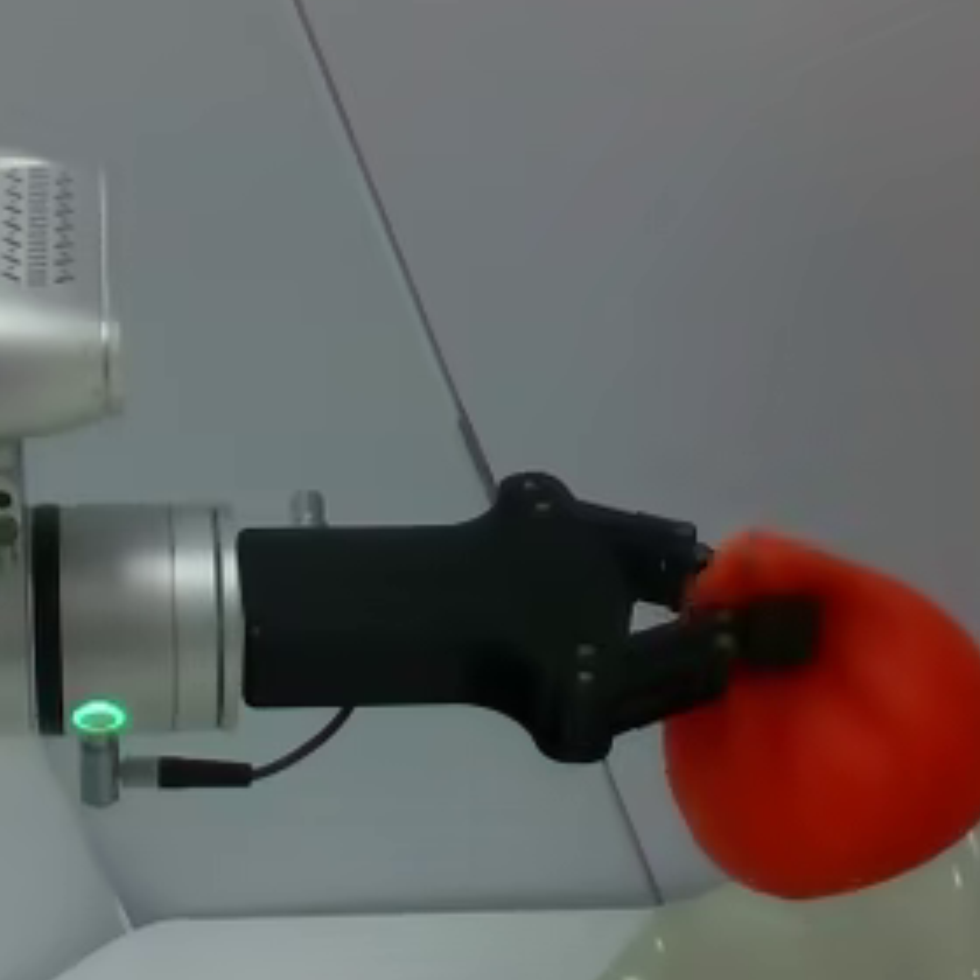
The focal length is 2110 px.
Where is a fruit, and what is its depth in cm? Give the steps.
Location: (834, 719)
Endpoints: (778, 897), (886, 575)
Span in pixels = √((886 − 778)² + (897 − 575)²) = 340 px
True span ≈ 7.9 cm
Distance = focal length × true span / span in pixels = 2110 × 7.9 / 340 = 49.0 cm
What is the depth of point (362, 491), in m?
0.880
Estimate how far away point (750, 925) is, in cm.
65.8
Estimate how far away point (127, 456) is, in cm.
98.1
